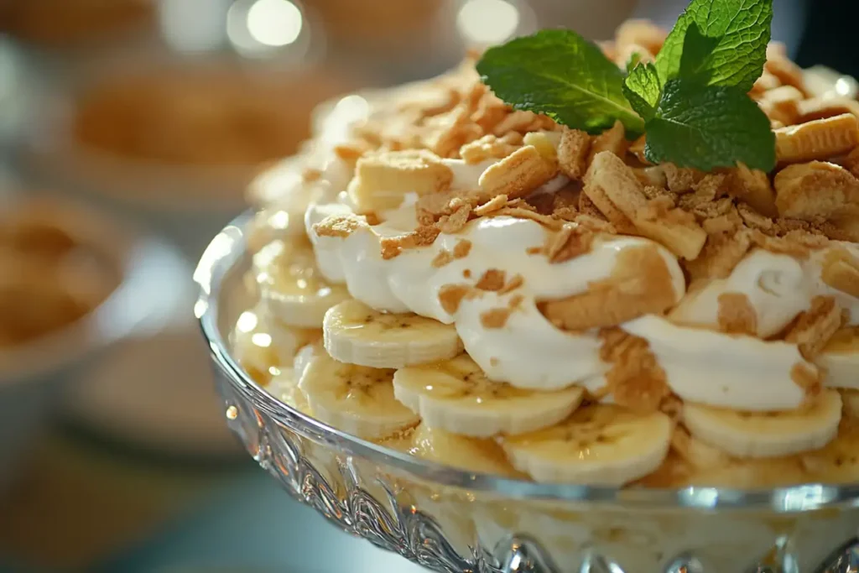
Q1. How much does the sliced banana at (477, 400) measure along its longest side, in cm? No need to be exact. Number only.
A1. 3

